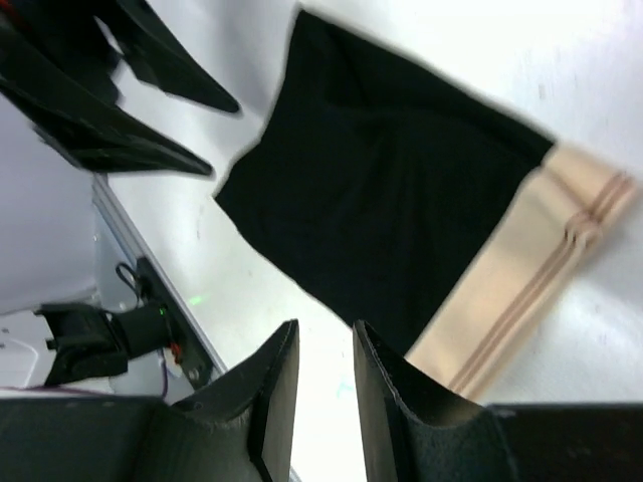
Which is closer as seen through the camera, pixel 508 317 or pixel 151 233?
pixel 508 317

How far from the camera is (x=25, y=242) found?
0.65 m

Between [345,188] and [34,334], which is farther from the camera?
[34,334]

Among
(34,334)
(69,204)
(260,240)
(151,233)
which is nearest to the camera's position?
(260,240)

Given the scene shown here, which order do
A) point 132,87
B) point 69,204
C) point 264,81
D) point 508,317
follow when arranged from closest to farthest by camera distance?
point 508,317 → point 264,81 → point 132,87 → point 69,204

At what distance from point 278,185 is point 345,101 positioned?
3.47 inches

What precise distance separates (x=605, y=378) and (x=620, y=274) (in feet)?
0.16

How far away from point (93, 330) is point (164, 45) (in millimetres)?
331

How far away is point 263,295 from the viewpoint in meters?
0.36

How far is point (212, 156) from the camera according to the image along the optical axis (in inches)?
14.51

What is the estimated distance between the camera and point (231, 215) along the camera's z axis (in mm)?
350

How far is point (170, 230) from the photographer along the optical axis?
482 millimetres

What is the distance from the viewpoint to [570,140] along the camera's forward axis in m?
0.16

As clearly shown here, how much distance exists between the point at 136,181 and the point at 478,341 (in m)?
0.49

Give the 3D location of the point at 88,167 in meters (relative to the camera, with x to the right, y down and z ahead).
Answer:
(-0.151, -0.050, 0.245)

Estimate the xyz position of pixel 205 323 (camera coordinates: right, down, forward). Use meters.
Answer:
(-0.149, 0.092, 0.474)

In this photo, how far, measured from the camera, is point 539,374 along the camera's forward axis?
0.20 meters

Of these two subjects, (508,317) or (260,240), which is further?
(260,240)

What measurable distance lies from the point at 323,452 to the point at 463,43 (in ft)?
1.11

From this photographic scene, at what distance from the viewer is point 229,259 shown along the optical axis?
39.2 cm

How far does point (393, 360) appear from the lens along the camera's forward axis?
0.10 metres

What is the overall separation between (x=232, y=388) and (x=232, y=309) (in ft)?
1.14

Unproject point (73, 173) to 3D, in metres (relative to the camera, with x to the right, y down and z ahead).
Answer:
(-0.405, -0.118, 0.620)
